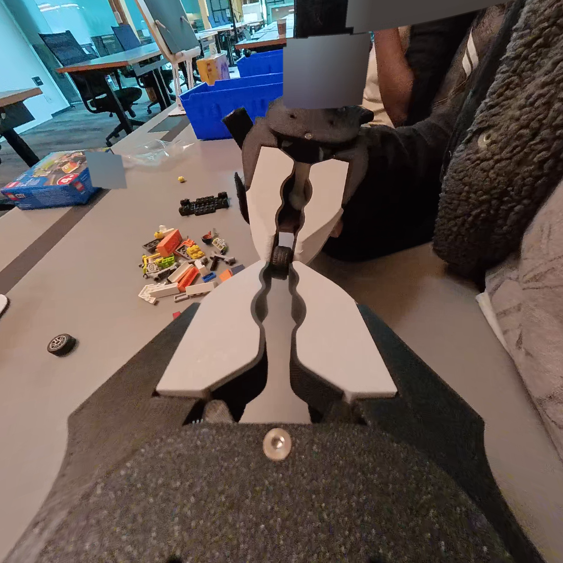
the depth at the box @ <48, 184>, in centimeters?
42.6 centimeters
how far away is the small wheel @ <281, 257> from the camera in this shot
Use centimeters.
14.2 centimeters
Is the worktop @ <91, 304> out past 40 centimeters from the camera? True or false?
false
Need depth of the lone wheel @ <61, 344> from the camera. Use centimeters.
23.4 centimeters
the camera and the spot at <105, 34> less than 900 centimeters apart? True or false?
true
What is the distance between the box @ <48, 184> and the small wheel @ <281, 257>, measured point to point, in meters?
0.531 meters
